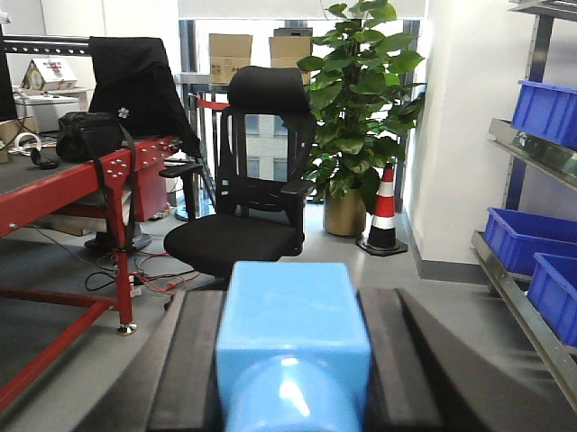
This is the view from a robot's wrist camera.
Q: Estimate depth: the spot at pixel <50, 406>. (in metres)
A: about 1.49 m
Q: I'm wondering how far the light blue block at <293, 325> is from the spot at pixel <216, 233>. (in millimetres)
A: about 1820 mm
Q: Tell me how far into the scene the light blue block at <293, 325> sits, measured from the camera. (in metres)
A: about 0.09 m
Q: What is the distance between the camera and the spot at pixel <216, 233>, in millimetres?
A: about 1879 mm
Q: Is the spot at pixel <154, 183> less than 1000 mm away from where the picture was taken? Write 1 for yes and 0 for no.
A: 0
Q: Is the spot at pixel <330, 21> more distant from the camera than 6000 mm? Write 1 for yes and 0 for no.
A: 0
